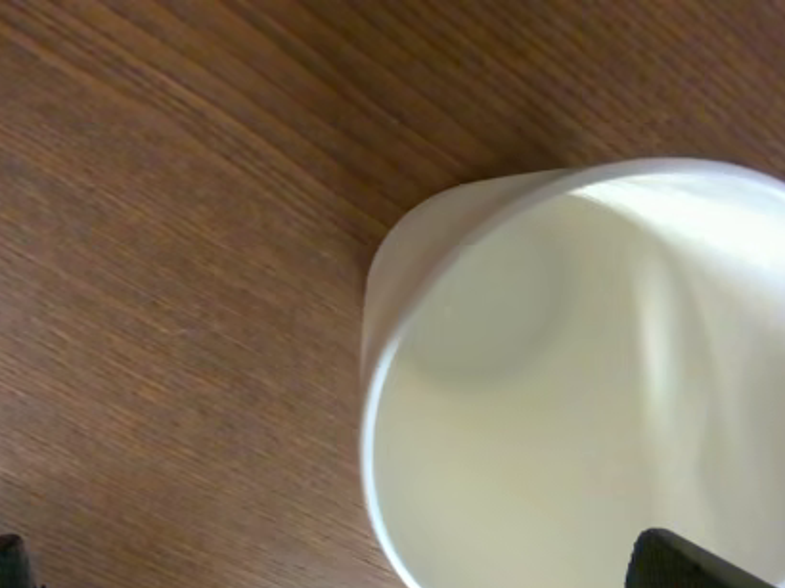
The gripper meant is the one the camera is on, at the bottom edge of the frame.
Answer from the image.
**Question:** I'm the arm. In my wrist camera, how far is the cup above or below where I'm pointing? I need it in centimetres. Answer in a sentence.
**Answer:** Moving 1.8 centimeters up aligns it.

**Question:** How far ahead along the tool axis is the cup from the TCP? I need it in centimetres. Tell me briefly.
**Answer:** Roughly 3.3 centimeters ahead of the tips.

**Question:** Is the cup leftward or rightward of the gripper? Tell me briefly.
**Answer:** Right for the cup.

